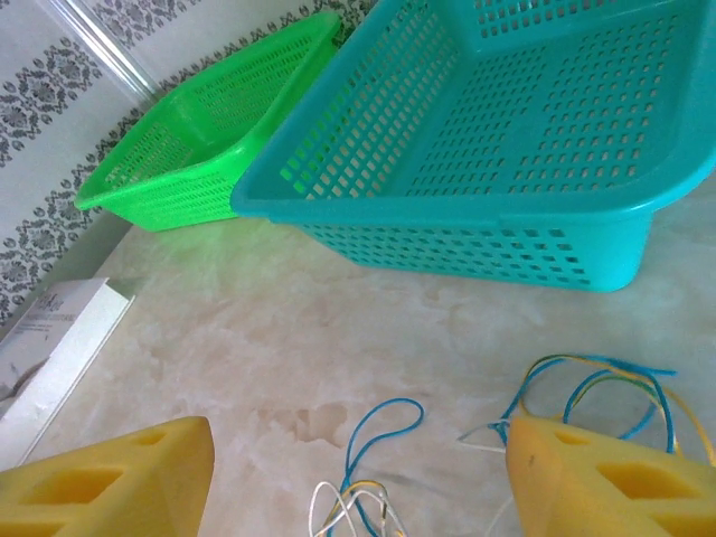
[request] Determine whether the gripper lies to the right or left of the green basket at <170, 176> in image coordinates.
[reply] Right.
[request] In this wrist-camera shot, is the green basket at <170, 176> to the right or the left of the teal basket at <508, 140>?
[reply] Left.
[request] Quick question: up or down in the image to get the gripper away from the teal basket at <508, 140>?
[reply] Down.
